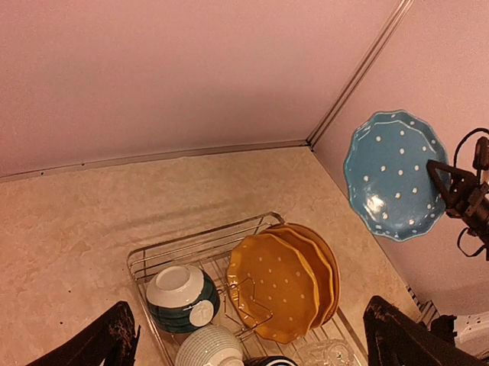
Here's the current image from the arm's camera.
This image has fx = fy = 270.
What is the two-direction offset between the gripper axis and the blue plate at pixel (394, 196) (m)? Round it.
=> 0.22 m to the right, 0.09 m down.
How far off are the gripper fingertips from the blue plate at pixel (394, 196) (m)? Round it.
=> About 0.35 m.
